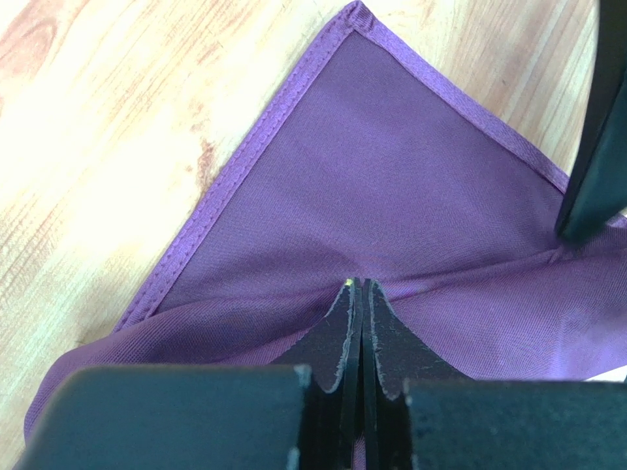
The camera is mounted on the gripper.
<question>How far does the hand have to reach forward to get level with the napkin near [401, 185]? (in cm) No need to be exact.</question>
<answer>Roughly 4cm ahead of the tips.</answer>
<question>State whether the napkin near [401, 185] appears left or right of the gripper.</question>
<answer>The napkin near [401, 185]? right.</answer>
